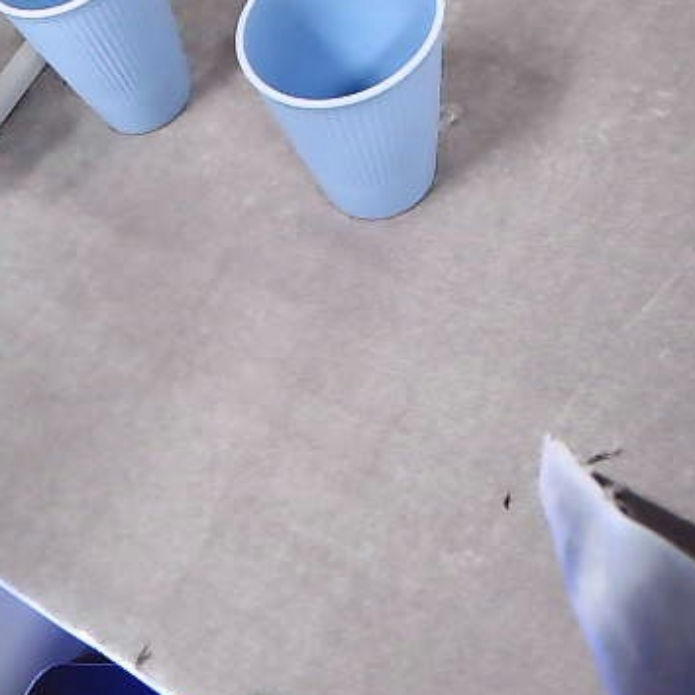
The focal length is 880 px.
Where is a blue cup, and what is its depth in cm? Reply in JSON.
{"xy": [340, 34], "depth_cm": 40.0}
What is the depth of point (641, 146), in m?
0.406
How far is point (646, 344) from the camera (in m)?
0.368
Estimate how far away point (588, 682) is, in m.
0.322
